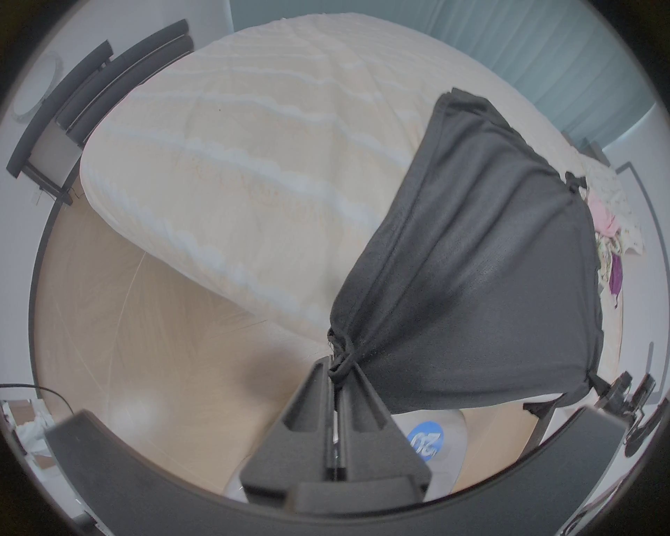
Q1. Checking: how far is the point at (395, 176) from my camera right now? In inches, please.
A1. approximately 5.2 in

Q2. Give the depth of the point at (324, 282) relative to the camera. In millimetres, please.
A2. approximately 108 mm

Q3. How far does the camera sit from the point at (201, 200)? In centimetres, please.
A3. approximately 11.0 cm

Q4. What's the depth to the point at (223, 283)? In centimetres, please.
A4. approximately 12.0 cm

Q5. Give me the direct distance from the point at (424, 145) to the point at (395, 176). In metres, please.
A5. approximately 0.052 m

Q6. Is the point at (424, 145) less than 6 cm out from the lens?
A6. nope

